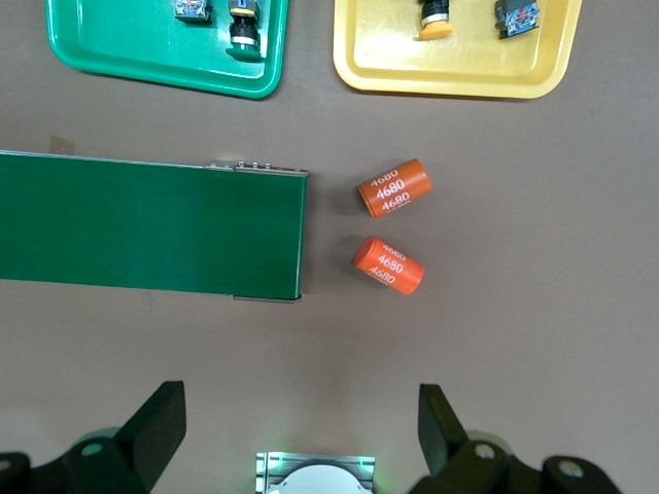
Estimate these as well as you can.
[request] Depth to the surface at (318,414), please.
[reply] Approximately 63.2 centimeters.
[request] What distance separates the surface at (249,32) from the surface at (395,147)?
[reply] Approximately 21.3 centimeters.
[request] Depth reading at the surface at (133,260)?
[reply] Approximately 46.5 centimeters.
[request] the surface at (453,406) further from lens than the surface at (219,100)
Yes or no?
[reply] Yes.
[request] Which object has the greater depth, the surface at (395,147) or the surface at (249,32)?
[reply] The surface at (395,147).
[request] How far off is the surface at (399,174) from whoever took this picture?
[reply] Approximately 48.4 centimeters.
